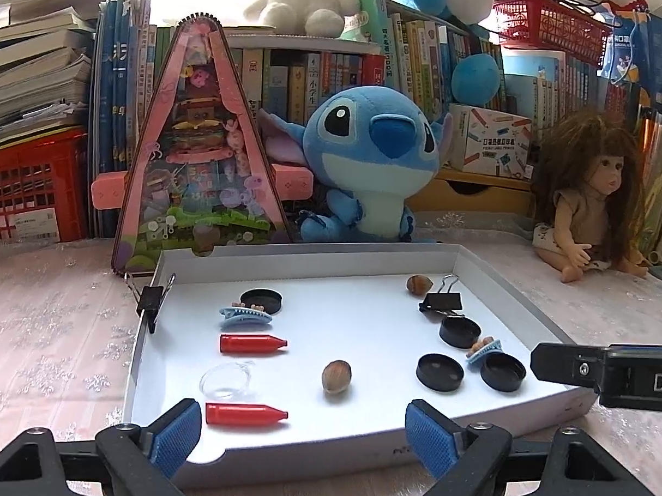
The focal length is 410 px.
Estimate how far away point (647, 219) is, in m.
0.555
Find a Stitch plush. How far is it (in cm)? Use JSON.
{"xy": [367, 144], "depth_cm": 36.3}
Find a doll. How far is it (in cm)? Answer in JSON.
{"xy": [588, 171], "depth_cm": 42.4}
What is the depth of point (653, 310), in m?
0.383
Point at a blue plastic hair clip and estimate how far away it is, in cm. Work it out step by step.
Position in the image: (234, 316)
Endpoints: (224, 317), (267, 313)
Span in the image = sqrt((267 - 224)^2 + (317 - 313)^2) = 43 px
Actual span: about 3.2 cm
Depth = focal length * actual span / span in the image = 410 * 3.2 / 43 = 30.5 cm
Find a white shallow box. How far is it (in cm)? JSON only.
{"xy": [349, 306], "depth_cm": 34.3}
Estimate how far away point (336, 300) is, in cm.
34.9
